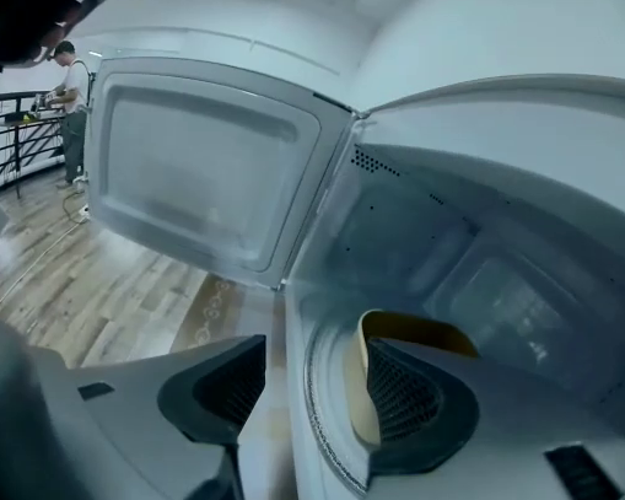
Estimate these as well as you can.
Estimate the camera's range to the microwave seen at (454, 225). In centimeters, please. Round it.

It's 24 cm away.

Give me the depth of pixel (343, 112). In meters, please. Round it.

It's roughly 0.15 m from the lens.

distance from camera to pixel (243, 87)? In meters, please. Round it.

Roughly 0.13 m.

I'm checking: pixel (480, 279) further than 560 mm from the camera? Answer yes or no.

no

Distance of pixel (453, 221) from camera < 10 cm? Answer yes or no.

no

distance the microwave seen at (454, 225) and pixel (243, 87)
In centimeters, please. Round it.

roughly 32 cm

